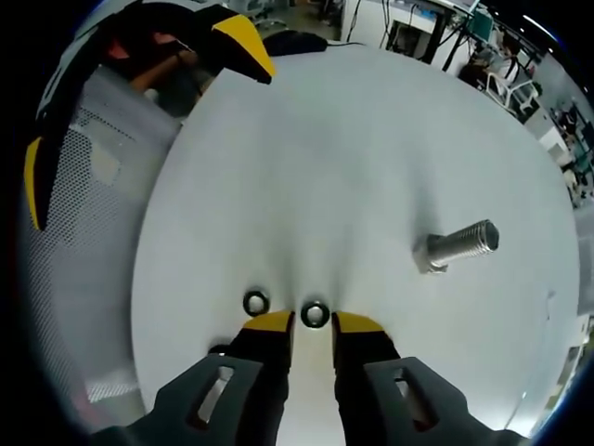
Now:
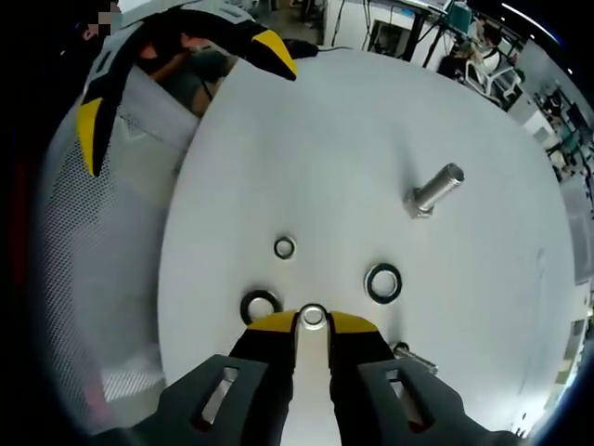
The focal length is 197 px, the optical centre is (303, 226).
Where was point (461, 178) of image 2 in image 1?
[494, 245]
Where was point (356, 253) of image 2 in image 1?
hidden
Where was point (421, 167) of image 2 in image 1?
[438, 207]
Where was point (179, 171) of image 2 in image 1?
[154, 189]
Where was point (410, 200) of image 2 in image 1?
[422, 249]
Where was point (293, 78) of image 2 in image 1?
[268, 79]
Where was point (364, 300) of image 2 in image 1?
hidden
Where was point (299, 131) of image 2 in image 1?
[291, 148]
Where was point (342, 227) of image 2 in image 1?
[331, 284]
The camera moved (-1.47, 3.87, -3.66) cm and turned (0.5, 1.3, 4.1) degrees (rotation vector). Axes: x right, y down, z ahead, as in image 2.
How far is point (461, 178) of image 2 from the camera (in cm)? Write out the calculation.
Match in image 1: (494, 245)
Lens distortion: too large to triangulate
Depth: about 10.9 cm
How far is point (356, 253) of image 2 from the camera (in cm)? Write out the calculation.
Match in image 1: hidden, so can't triangulate
Depth: about 16.0 cm
